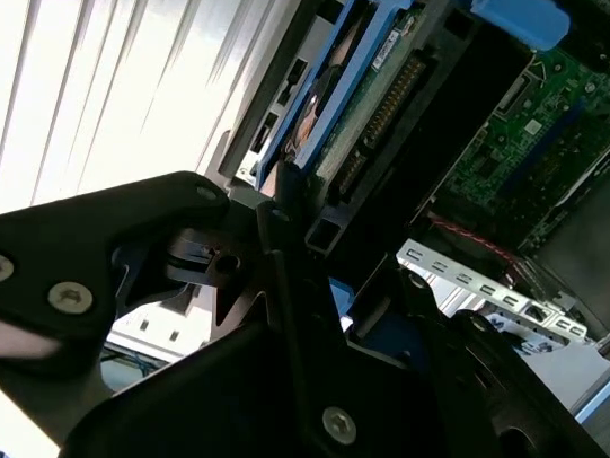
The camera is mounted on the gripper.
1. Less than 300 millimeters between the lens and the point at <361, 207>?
yes
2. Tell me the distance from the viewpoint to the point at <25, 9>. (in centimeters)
37.4
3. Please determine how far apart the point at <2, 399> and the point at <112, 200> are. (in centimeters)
4.3
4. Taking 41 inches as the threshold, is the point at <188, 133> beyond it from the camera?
no
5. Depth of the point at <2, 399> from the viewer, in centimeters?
6.2
